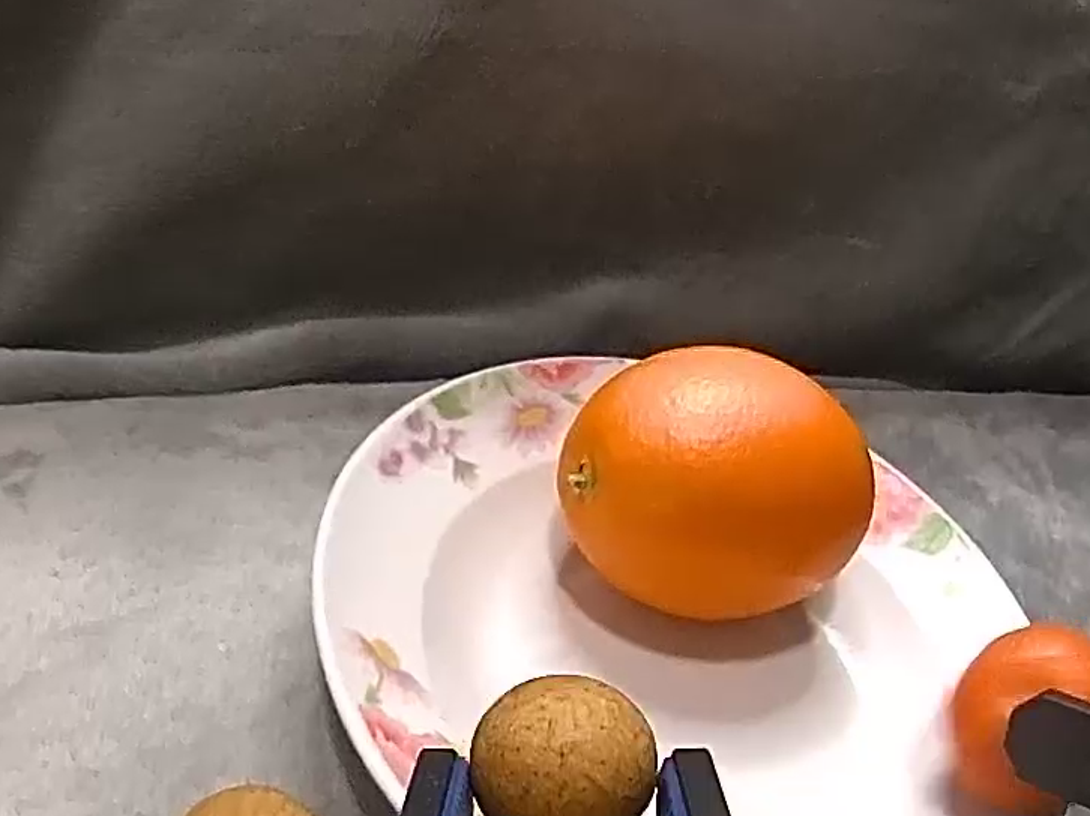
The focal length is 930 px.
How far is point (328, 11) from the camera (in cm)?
19.2
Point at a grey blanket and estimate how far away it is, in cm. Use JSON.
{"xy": [135, 6], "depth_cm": 18.1}
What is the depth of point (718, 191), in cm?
27.9
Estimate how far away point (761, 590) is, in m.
0.207
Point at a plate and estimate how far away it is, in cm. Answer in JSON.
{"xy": [452, 588], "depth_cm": 20.6}
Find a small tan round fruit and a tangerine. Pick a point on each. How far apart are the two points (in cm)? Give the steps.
Small tan round fruit: at (562, 744), depth ~ 11.2 cm
Tangerine: at (712, 473), depth ~ 19.1 cm
Difference in the image plane ~ 5.0 cm
Depth difference = 19.1 - 11.2 = 7.9 cm
Straight-line distance = sqrt(difference in the image plane**2 + depth difference**2) = sqrt(5.0**2 + 7.9**2) = 9.3 cm
